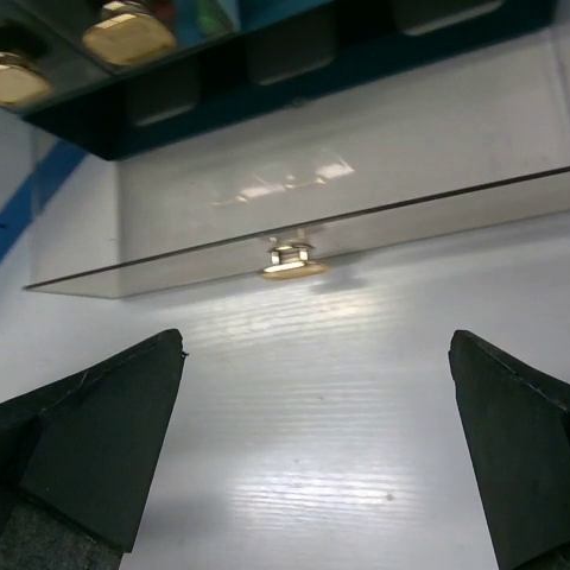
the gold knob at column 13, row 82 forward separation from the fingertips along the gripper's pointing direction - 15.0 cm
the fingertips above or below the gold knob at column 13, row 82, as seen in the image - below
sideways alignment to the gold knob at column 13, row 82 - 16.0 cm left
